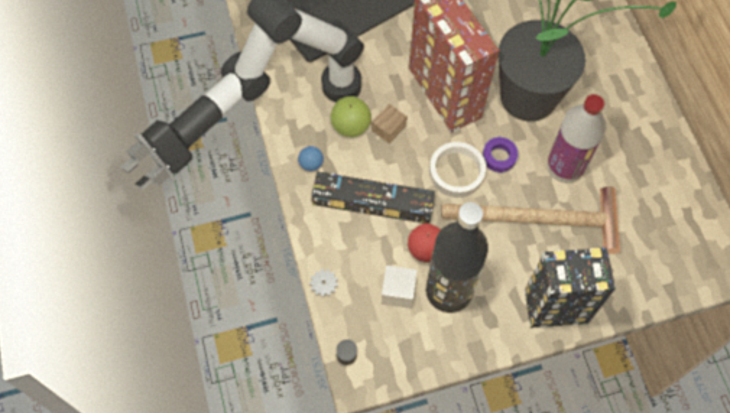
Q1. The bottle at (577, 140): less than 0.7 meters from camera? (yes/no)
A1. No

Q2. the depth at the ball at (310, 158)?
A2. 1.47 meters

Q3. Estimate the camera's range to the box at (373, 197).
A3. 1.45 meters

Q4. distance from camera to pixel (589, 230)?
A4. 1.47 meters

